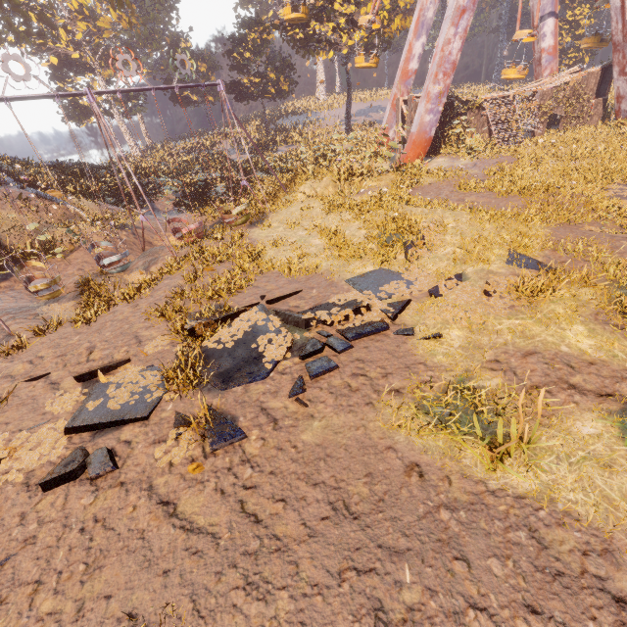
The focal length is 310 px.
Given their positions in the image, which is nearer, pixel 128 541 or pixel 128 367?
pixel 128 541

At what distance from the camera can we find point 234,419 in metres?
5.87

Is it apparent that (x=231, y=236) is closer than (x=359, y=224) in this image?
No

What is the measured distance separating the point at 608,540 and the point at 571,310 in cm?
475

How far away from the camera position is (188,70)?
44.3ft

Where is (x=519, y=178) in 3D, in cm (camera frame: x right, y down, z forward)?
(986, -644, 1499)

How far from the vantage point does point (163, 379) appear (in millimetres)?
6930

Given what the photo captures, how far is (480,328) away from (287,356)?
4.24 m

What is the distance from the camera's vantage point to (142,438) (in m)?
5.81

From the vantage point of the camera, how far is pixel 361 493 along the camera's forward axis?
4.48 meters

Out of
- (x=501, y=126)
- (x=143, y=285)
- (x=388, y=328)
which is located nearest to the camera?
(x=388, y=328)

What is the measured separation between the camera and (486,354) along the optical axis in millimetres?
6285

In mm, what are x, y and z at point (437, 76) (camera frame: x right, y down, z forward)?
(7536, -14386, 19062)

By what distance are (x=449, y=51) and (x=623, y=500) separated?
23.4m

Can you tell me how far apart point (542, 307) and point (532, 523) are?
486cm

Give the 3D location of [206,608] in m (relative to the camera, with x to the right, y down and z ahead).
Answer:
(-1.15, 3.18, 3.38)

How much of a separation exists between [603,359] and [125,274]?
15.7 m

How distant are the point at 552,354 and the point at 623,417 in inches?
55.7

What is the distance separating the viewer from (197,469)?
13.1ft

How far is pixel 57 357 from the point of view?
27.7ft

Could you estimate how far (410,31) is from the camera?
78.6 feet

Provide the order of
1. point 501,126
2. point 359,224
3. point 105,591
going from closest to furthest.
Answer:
point 105,591, point 359,224, point 501,126

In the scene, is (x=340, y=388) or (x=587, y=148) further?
(x=587, y=148)
